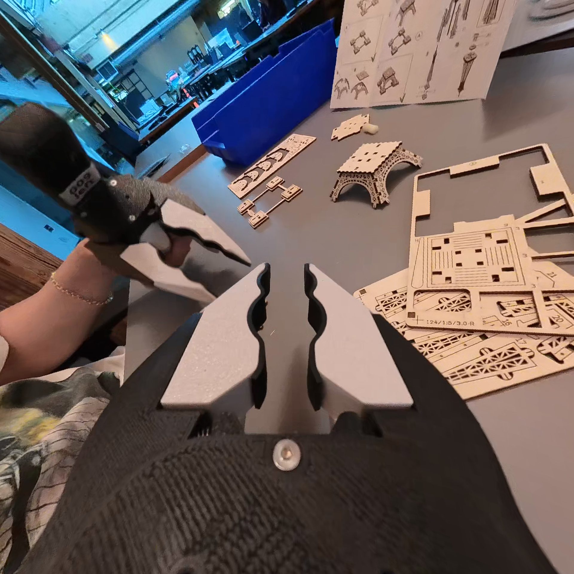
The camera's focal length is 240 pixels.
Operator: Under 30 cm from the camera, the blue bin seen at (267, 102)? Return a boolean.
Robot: false
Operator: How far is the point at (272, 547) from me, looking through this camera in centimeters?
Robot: 3.9 cm
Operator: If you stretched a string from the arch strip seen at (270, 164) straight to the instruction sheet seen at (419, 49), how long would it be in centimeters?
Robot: 24.7 cm
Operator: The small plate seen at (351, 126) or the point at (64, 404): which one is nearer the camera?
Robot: the point at (64, 404)
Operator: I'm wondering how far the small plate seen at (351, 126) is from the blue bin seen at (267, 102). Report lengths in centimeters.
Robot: 18.1 cm
